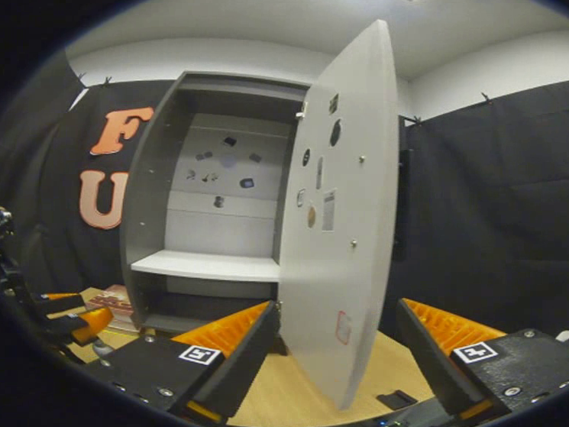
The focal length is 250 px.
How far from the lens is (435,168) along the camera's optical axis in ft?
3.340

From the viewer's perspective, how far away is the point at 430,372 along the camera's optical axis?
69 millimetres

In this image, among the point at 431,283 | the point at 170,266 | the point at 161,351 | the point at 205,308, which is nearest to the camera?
the point at 161,351

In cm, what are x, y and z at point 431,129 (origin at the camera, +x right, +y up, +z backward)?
(77.2, 52.8, -107.2)

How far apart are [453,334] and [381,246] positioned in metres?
0.092

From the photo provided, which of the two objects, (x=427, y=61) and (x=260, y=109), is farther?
(x=427, y=61)

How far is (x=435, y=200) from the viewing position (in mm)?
991

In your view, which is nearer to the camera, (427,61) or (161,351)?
(161,351)

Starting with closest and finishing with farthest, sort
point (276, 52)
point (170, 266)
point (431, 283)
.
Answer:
point (170, 266) → point (431, 283) → point (276, 52)

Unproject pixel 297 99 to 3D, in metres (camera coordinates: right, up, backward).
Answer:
(0.022, 0.363, -0.621)

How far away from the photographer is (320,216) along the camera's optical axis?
28.9cm

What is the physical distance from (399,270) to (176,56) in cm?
220.5

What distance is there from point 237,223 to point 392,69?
69.3cm

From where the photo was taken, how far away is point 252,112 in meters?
0.762

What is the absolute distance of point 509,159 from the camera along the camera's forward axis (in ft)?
2.065

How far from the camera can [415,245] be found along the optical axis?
3.476 feet

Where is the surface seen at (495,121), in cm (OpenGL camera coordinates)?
(88.8, 46.8, -68.9)

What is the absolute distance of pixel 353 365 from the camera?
166 mm

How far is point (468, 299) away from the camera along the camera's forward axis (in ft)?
2.384

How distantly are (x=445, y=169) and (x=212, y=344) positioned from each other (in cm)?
121.1

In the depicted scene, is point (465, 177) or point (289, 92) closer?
point (289, 92)

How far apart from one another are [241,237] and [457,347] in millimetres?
752

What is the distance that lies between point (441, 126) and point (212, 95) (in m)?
1.103
